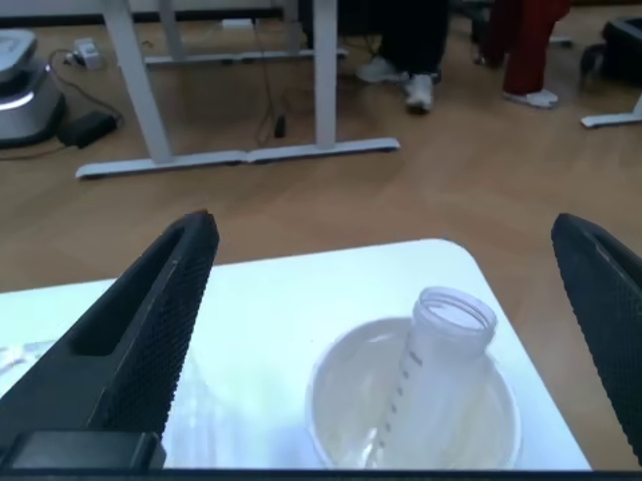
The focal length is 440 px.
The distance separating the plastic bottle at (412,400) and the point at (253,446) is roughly 10.8 cm.
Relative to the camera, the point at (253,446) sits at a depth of 23.3 cm.
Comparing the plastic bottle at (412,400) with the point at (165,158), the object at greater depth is the point at (165,158).
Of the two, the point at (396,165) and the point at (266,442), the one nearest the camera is the point at (266,442).
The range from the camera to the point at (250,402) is 25.1 cm.
